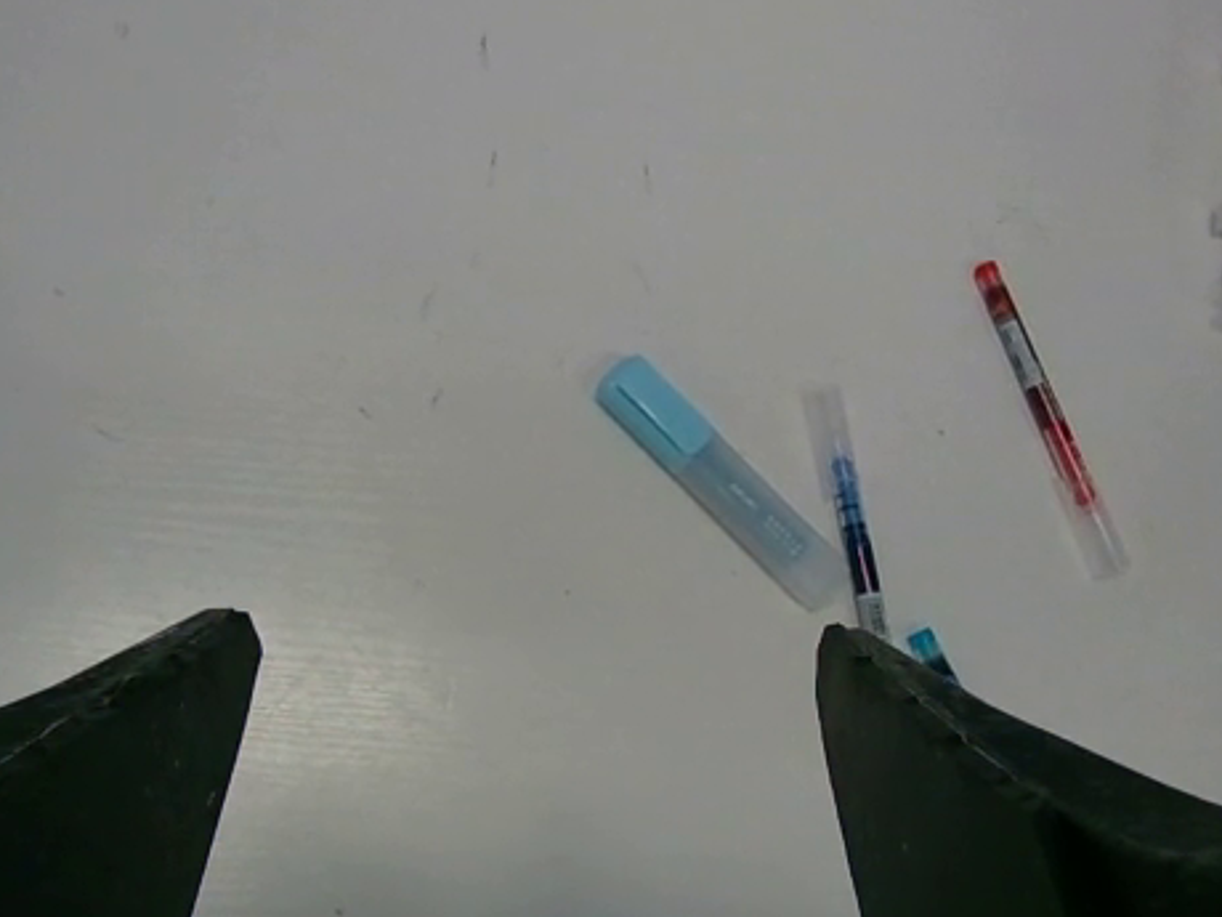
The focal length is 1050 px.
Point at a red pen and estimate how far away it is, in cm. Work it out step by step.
Position in the image: (1106, 556)
Edges: (987, 261), (1113, 574)
Apparent size = sqrt((1113 - 987)^2 + (574 - 261)^2) = 337 px
Actual size: about 14.1 cm
Distance from the camera = focal length * actual size / apparent size = 1050 * 14.1 / 337 = 43.9 cm
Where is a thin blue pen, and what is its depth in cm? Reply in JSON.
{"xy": [827, 421], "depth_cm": 41.4}
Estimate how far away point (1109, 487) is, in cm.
43.1
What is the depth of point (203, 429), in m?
0.369
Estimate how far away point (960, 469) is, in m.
0.421
